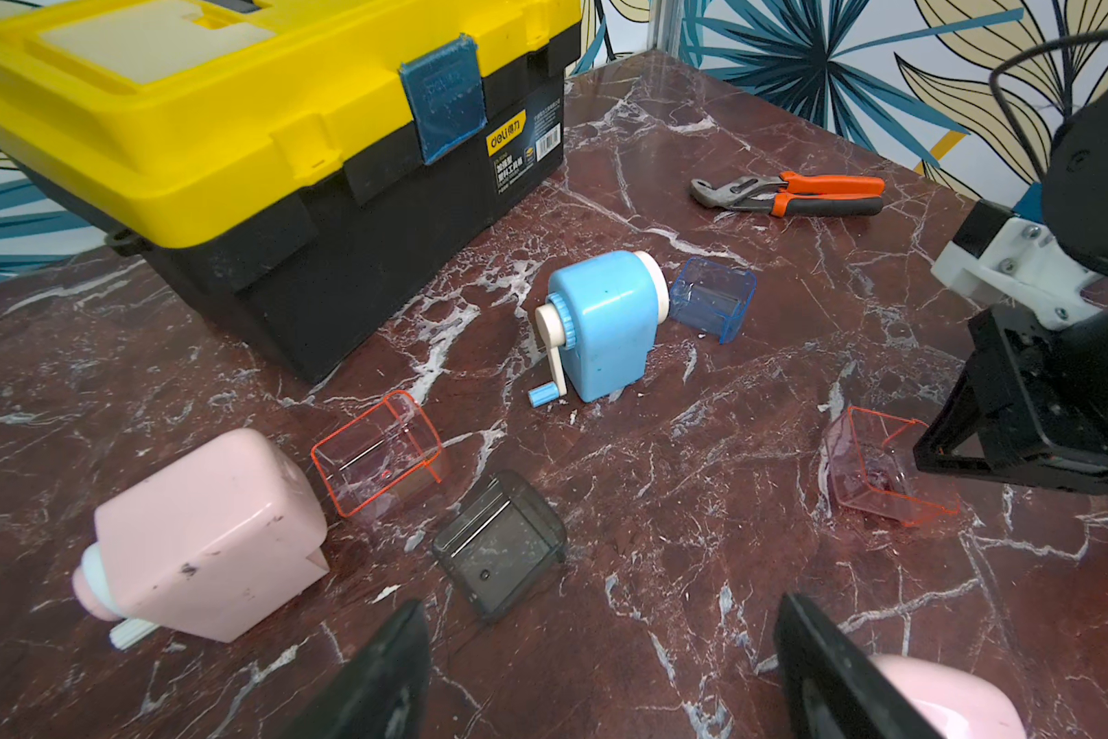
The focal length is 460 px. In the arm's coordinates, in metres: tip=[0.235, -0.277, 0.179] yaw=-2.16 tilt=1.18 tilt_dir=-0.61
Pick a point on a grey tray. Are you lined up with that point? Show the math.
Grey tray: pixel (498, 544)
Where the gripper would land if it went straight down: (580, 706)
Gap right in the image ~ -0.050 m
Gap up in the image ~ 0.071 m
Image right, in the arm's axes = (cos(yaw), sin(yaw)) = (cos(-2.16), sin(-2.16)) = (-0.556, -0.831)
Image up, in the arm's axes = (-sin(yaw), cos(yaw)) = (0.831, -0.556)
Move = gap right * image right + gap up * image up = -0.050 * (-0.556, -0.831) + 0.071 * (0.831, -0.556) = (0.087, 0.002) m
New position = tip + move = (0.235, -0.277) + (0.087, 0.002) = (0.322, -0.275) m
Distance to move = sqrt(0.087**2 + 0.002**2) = 0.087 m
Lined up (within 0.02 m)? 0.087 >= 0.02, so no
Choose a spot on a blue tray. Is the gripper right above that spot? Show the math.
Blue tray: pixel (716, 299)
Where the gripper would land if it went straight down: (580, 706)
Gap right in the image ~ 0.105 m
Gap up in the image ~ 0.262 m
Image right, in the arm's axes = (cos(yaw), sin(yaw)) = (cos(-2.16), sin(-2.16)) = (-0.556, -0.831)
Image up, in the arm's axes = (-sin(yaw), cos(yaw)) = (0.831, -0.556)
Move = gap right * image right + gap up * image up = 0.105 * (-0.556, -0.831) + 0.262 * (0.831, -0.556) = (0.159, -0.233) m
New position = tip + move = (0.235, -0.277) + (0.159, -0.233) = (0.394, -0.510) m
Distance to move = sqrt(0.159**2 + (-0.233)**2) = 0.282 m
Lined up (within 0.02 m)? 0.282 >= 0.02, so no
